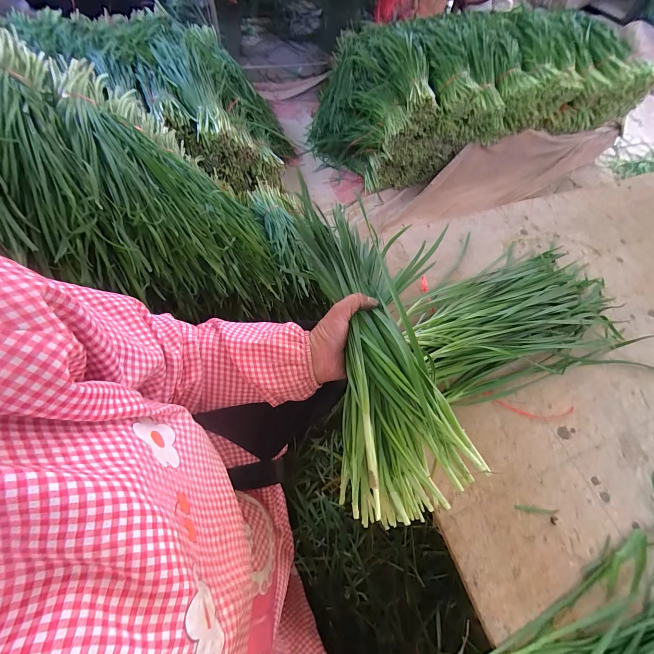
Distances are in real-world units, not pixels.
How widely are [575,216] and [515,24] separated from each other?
2.871ft

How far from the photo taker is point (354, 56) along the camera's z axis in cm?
108.8

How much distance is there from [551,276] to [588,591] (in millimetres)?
438

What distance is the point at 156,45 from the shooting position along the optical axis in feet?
3.071

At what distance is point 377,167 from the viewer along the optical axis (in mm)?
1129

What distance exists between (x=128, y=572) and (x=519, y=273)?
24.63 inches

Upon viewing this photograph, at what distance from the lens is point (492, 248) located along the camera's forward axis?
580 millimetres

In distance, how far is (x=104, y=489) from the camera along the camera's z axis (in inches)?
5.97

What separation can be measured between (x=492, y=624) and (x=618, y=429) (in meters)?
0.316

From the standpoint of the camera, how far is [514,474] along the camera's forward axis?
39.4 centimetres

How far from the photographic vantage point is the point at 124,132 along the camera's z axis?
58.5 cm

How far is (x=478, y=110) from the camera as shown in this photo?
98.8 centimetres

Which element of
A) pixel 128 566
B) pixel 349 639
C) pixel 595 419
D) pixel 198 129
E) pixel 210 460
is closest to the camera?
pixel 128 566

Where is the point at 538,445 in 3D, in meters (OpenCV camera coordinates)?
(0.291, 0.163, 0.415)

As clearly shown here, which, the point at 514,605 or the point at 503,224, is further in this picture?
the point at 503,224

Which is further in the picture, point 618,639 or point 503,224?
point 503,224

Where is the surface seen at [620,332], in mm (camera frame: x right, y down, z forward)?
(491, 8, 505)

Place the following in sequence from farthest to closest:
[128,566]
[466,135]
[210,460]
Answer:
[466,135], [210,460], [128,566]

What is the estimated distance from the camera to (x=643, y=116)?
5.111 ft

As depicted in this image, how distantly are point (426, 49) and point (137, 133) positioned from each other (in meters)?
0.962

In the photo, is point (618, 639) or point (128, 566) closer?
point (128, 566)

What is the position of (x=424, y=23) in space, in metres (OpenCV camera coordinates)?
(0.336, -1.043, 1.037)

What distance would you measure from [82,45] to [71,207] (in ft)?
2.859
